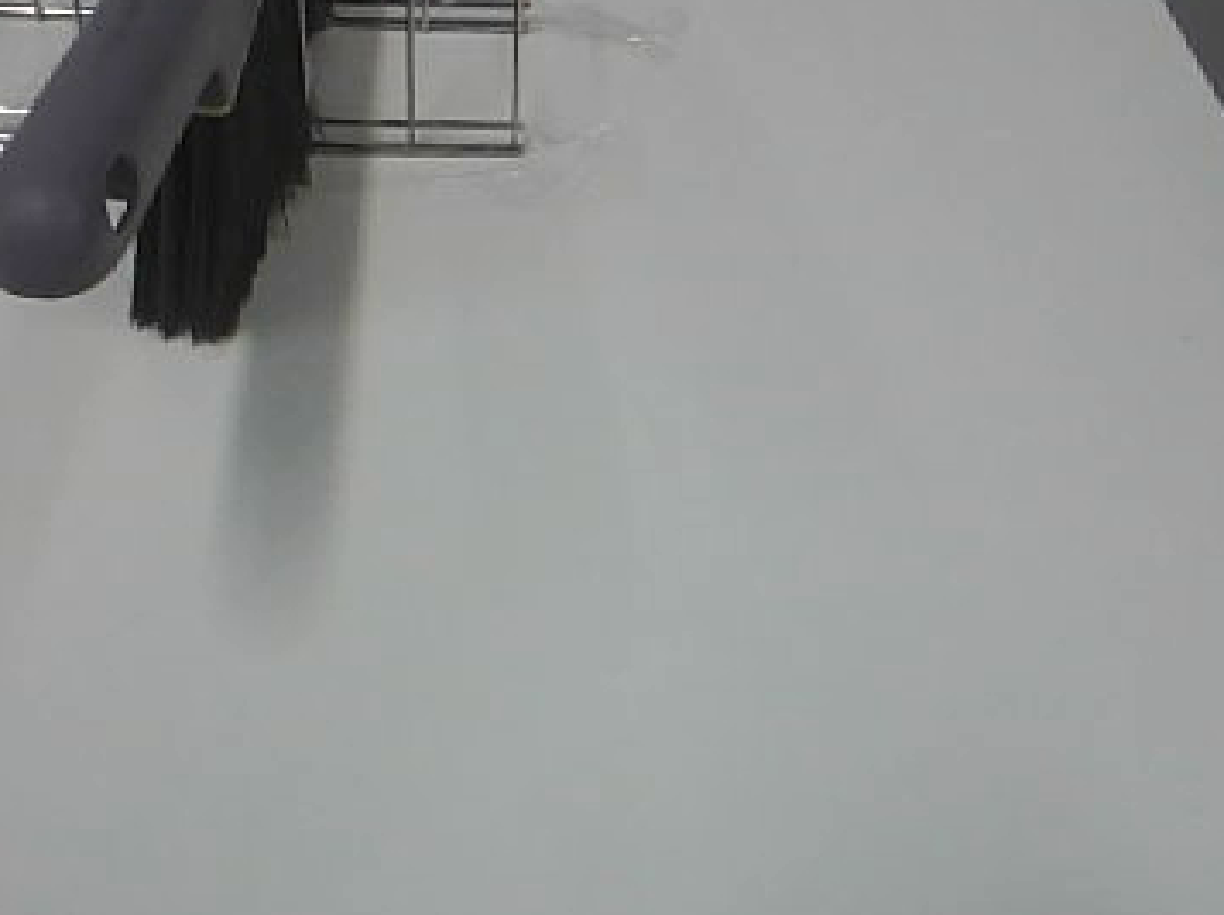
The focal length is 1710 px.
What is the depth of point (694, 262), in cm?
56.4
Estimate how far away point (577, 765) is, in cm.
42.9
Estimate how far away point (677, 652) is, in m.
0.454
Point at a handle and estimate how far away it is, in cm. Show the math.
Location: (159, 56)
Endpoints: (76, 35), (195, 111)
Size in pixels = √((195 − 76)² + (111 − 35)²) = 141 px
Physical size ≈ 3.2 cm
Depth = focal length × physical size / size in pixels = 1710 × 3.2 / 141 = 38.8 cm
